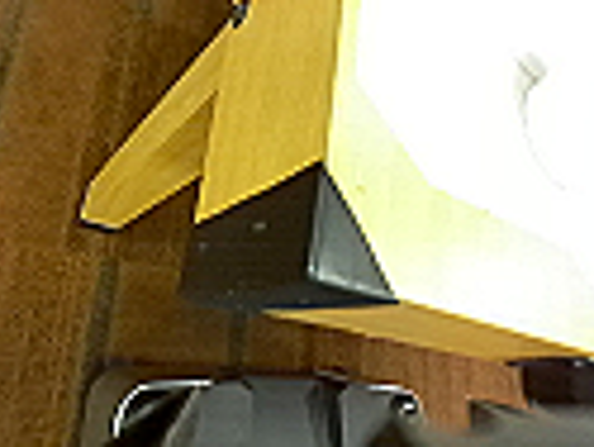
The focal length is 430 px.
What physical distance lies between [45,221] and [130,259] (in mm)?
186

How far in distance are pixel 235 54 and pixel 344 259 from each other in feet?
0.672

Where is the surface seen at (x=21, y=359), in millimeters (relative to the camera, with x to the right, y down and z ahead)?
(-510, 251, 751)

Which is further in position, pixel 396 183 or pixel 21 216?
pixel 21 216

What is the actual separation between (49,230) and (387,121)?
0.811m

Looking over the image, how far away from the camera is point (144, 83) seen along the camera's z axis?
1015 mm

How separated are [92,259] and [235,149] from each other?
716 millimetres

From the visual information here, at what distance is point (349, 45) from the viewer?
0.212 meters

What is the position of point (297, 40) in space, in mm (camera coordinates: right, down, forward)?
(-1, -102, 241)

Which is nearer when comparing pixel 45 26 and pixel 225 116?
pixel 225 116

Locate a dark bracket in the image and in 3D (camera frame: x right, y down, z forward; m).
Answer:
[268, 249], at (-0.014, 0.012, 0.202)

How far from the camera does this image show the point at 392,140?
0.215 metres

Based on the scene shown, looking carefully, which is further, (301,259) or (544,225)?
(544,225)

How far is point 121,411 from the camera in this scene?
587mm

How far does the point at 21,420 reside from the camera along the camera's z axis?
73.2 centimetres

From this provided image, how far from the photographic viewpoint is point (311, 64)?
0.723 feet

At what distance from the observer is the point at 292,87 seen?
229mm

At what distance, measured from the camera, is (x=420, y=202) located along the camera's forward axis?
21.9cm
